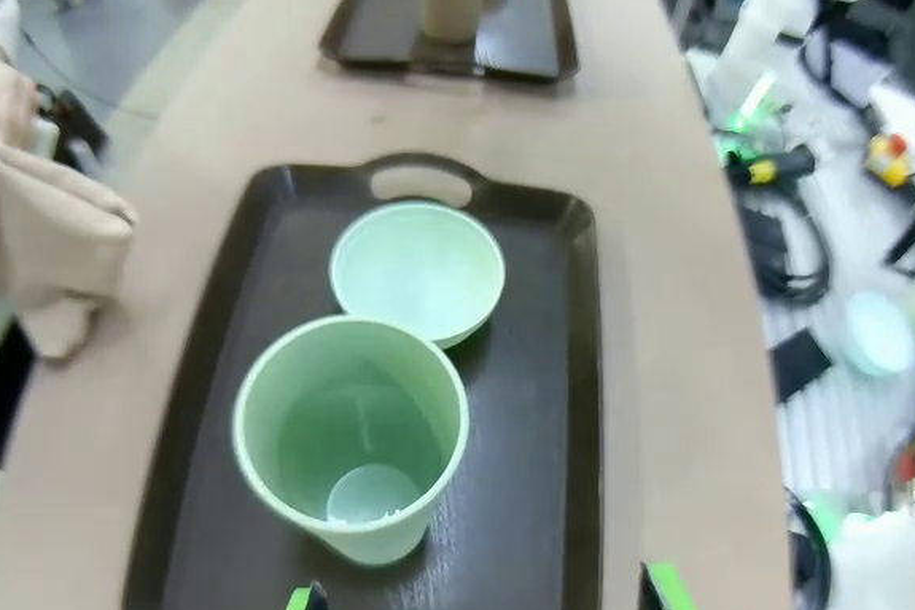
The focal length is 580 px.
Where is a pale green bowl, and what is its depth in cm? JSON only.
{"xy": [416, 268], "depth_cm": 40.5}
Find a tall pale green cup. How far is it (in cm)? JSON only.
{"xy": [349, 430], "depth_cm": 31.1}
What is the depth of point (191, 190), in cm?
46.9
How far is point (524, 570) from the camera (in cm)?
34.6
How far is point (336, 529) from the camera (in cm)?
19.1
